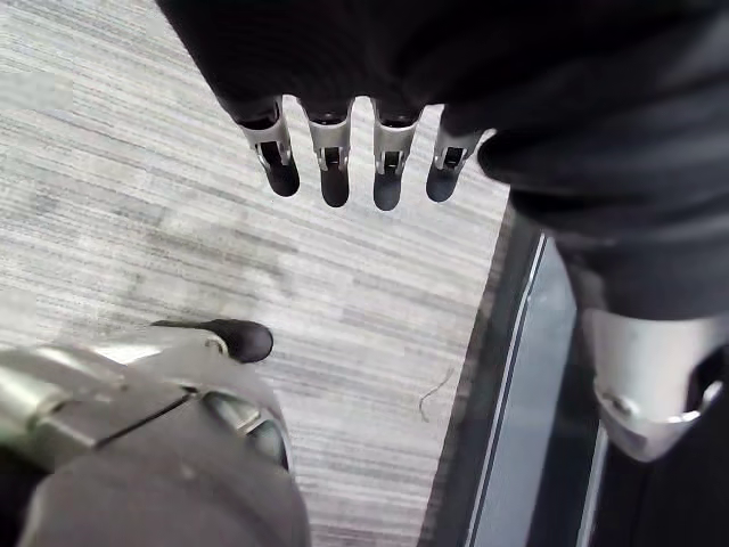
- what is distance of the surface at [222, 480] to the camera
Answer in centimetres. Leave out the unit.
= 16.6
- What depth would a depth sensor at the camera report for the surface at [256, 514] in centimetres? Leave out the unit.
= 17.0
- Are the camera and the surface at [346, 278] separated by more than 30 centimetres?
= Yes.
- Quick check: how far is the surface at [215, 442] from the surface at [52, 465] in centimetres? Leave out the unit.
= 7.4
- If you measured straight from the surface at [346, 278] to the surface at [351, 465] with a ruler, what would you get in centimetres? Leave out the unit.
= 32.6
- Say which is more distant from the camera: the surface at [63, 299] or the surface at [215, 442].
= surface at [63, 299]
